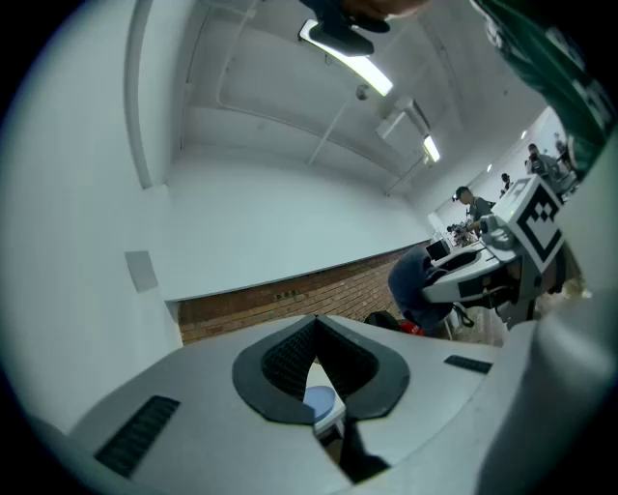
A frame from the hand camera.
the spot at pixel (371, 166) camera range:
106.0 inches
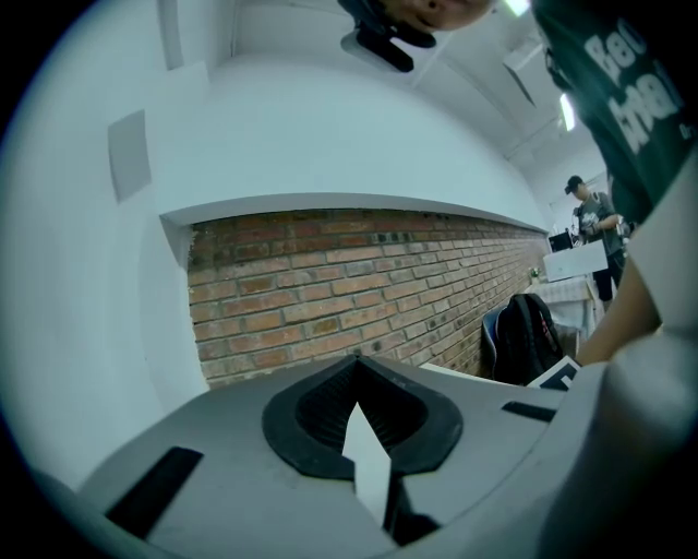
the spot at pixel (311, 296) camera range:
20.3 inches
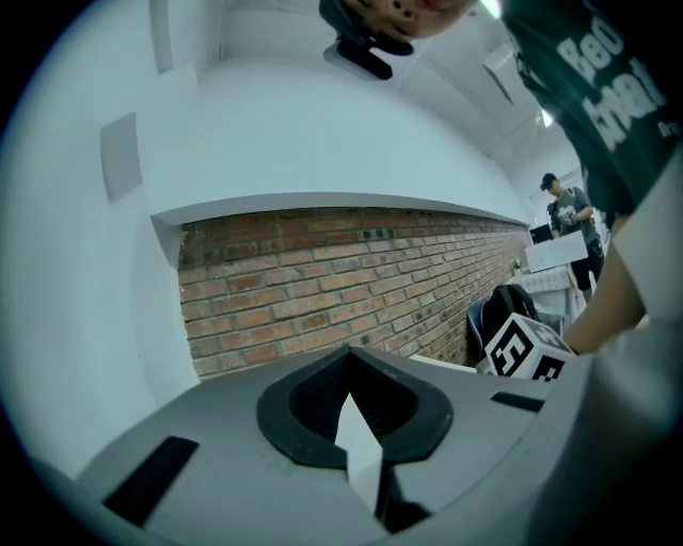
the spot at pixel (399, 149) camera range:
29.9 inches
